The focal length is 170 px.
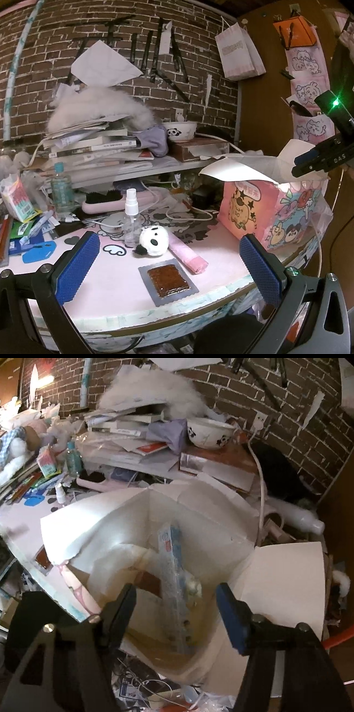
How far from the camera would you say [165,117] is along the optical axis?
754mm

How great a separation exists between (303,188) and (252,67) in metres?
0.656

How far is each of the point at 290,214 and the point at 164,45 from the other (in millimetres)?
853

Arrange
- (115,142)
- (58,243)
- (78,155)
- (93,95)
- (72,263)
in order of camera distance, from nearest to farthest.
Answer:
1. (72,263)
2. (58,243)
3. (78,155)
4. (115,142)
5. (93,95)

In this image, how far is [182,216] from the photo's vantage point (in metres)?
0.373

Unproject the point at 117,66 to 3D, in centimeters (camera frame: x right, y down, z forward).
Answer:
(-25.0, -48.9, 59.2)

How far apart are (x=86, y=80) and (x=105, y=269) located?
0.710m

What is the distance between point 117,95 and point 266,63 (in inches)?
27.77

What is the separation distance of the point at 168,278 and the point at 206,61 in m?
0.962

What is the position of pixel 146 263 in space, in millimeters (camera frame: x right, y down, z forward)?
(-44, 128, 223)

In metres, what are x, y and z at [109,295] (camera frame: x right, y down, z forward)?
(-0.081, 0.145, 0.157)

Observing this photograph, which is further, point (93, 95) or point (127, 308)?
point (93, 95)

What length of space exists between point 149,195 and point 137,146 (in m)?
0.145

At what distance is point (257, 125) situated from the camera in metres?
0.747

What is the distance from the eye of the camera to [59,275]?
56mm

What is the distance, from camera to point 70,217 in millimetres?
296

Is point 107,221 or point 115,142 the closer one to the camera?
point 107,221

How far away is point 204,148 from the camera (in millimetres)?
487

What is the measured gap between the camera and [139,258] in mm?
232

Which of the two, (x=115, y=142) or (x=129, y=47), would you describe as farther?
(x=129, y=47)

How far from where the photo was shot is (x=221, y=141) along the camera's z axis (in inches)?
20.60

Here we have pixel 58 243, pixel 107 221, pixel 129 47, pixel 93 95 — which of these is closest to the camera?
pixel 58 243

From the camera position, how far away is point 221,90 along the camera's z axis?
831 millimetres
